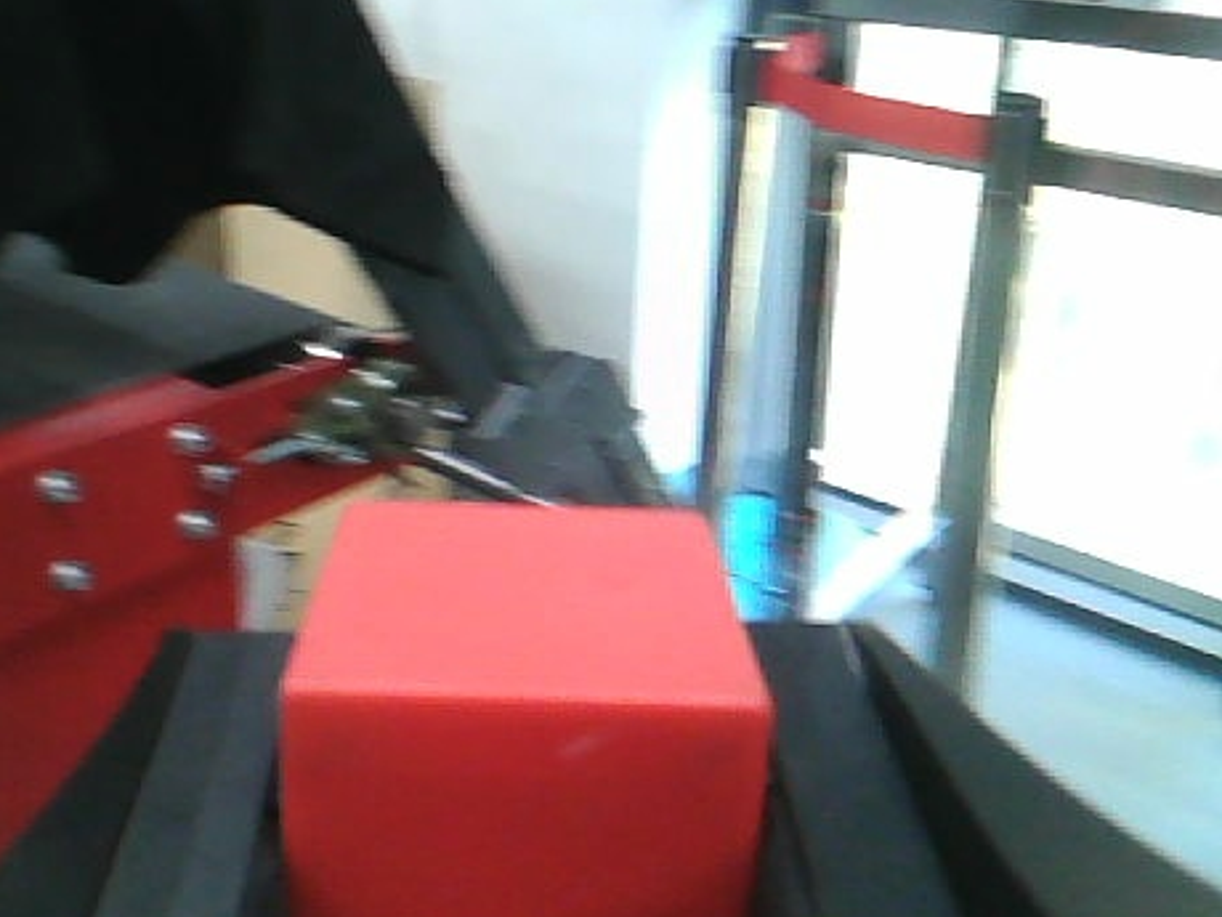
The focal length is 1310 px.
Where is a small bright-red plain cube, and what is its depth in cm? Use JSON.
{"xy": [522, 742], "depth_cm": 8.3}
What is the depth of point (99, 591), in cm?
74.6
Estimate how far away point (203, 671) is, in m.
0.097
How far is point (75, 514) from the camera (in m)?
0.727
